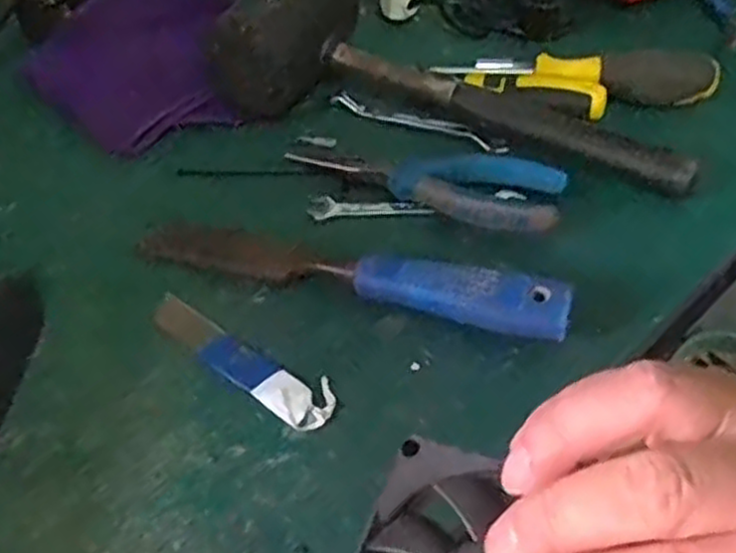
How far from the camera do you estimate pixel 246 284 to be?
0.39 m

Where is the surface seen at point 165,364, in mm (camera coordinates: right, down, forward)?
(-96, 42, 361)

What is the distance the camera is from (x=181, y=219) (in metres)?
0.42

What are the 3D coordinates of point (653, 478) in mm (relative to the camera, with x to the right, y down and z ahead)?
(65, 46, 172)

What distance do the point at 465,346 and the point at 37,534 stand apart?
0.669 feet

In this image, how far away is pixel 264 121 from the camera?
478mm

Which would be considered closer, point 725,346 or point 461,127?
point 461,127

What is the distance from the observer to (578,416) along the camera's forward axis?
18.9 cm

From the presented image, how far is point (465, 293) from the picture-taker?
1.183 ft

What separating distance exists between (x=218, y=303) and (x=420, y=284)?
10.3 cm

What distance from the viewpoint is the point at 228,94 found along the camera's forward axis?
0.50 metres

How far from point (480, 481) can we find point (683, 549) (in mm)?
59

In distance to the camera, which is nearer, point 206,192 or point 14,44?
point 206,192

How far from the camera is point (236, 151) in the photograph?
1.520 feet

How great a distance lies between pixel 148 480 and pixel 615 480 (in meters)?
0.21

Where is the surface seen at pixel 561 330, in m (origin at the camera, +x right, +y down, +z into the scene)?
(0.089, 0.025, 0.350)

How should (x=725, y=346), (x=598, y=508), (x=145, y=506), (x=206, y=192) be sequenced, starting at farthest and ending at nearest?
(x=725, y=346) > (x=206, y=192) > (x=145, y=506) > (x=598, y=508)

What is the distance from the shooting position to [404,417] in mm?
340

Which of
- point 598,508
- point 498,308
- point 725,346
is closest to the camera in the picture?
point 598,508

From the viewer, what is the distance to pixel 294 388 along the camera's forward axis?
0.35 metres

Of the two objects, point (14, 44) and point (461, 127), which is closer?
point (461, 127)

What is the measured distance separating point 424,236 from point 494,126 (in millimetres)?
89

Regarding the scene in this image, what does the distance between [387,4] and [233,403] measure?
33.8cm
